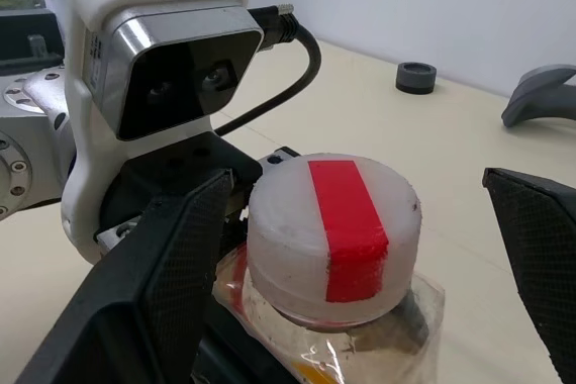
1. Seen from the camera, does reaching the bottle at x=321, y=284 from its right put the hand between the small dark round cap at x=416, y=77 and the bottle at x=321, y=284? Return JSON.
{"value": "yes"}
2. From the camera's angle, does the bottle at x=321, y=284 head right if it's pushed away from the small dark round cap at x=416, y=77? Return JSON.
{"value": "no"}
